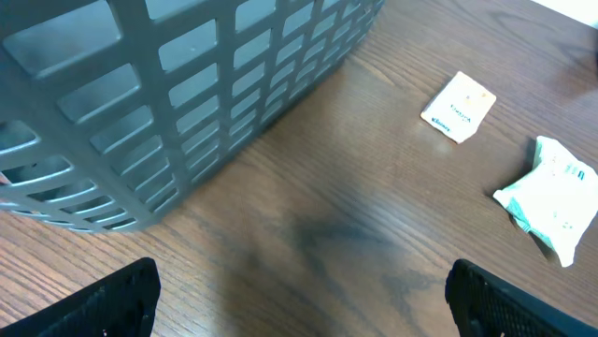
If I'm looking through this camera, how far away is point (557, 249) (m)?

About 0.27 m.

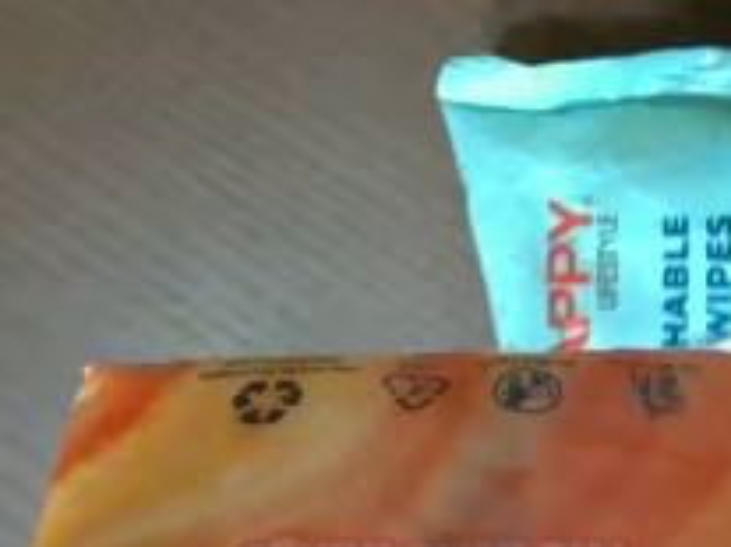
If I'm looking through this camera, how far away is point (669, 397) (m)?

About 0.08 m.

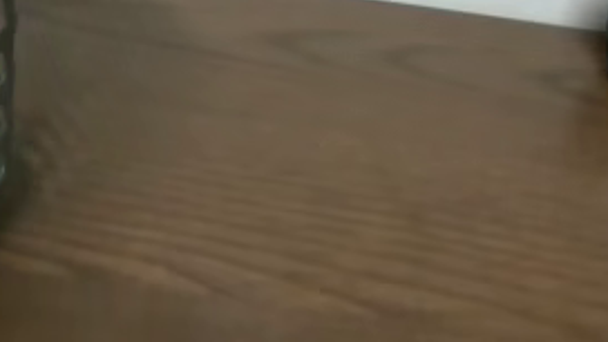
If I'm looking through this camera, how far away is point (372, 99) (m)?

About 0.47 m.

